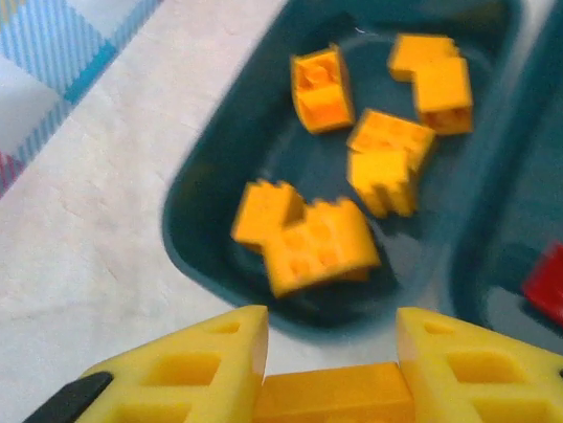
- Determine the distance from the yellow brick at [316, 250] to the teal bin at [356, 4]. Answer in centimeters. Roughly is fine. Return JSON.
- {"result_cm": 20}
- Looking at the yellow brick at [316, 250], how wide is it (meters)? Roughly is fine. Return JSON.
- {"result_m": 0.06}
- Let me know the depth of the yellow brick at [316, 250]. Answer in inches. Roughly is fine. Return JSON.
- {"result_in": 9}
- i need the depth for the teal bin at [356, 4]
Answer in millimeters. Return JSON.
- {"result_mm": 313}
